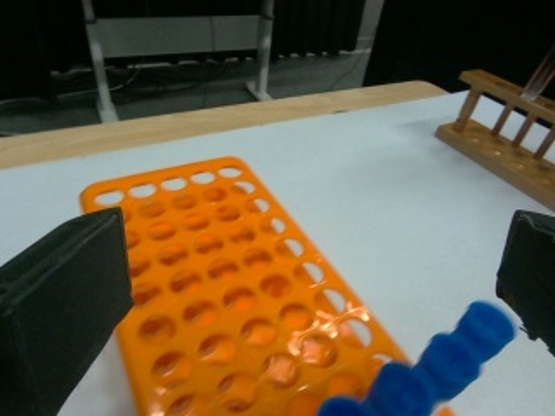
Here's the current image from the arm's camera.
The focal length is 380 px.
Relative to the camera, the surface at (387, 397) sits at a depth of 0.101m.
Comparing how far the surface at (443, 170) and the surface at (25, 89) are from the camera, the nearer is the surface at (443, 170).
The distance from the camera to the surface at (372, 373) is 0.182m.
From the viewpoint of this photo, the surface at (351, 198) is 0.365m away.
Comparing the surface at (143, 49) with the surface at (337, 87), the nearer to the camera is the surface at (143, 49).
